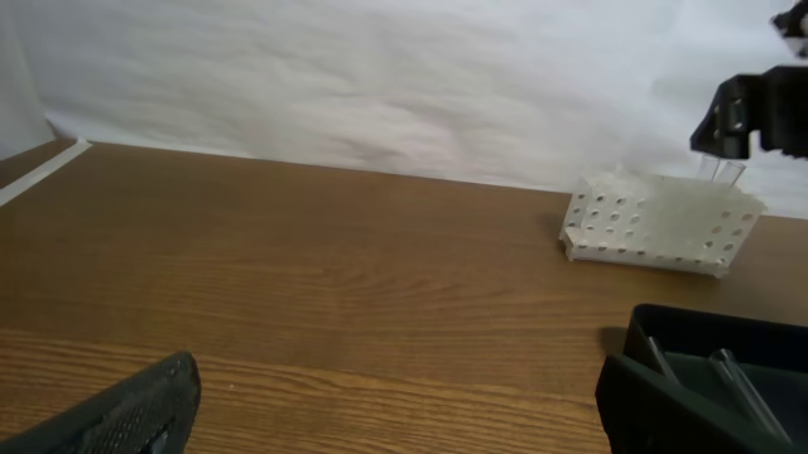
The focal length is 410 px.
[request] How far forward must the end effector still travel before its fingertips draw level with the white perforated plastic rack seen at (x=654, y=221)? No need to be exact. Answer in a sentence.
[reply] The along-axis distance from the fingertips to the white perforated plastic rack seen at (x=654, y=221) works out to 34 cm.
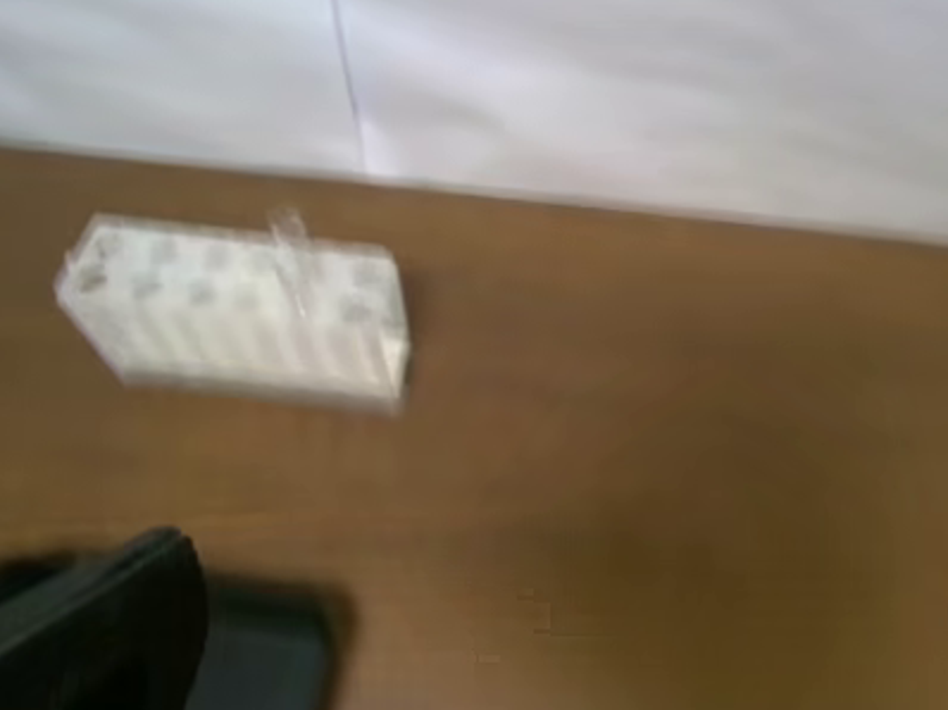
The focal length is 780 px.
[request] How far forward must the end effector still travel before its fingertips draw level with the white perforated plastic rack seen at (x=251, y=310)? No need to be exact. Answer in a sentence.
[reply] The along-axis distance from the fingertips to the white perforated plastic rack seen at (x=251, y=310) works out to 30 cm.
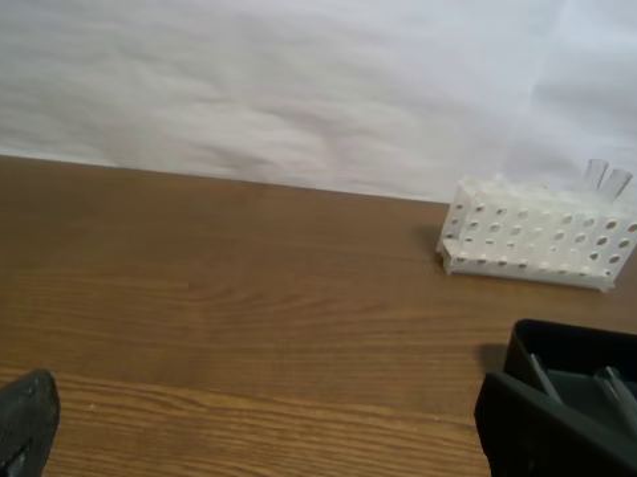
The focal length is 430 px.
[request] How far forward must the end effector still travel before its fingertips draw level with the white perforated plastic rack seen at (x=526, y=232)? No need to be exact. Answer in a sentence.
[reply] The along-axis distance from the fingertips to the white perforated plastic rack seen at (x=526, y=232) works out to 34 cm.
